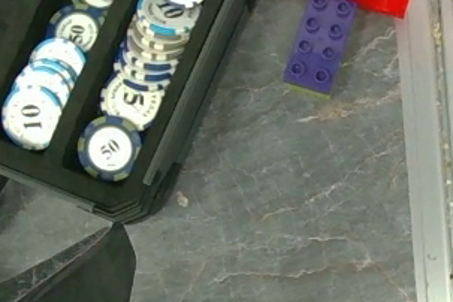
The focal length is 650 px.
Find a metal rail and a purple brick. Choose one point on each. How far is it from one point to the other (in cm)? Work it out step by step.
Metal rail: at (437, 180), depth ≈ 42.7 cm
Purple brick: at (320, 42), depth ≈ 42.0 cm
Gap across the image ≈ 11.8 cm
Depth gap = 42.7 - 42.0 = 0.7 cm
Straight-line distance = √(gap across the image² + depth gap²) = √(11.8² + 0.7²) = 11.8 cm
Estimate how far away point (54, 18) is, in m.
0.406
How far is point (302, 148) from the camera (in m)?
0.430
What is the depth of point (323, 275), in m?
0.418
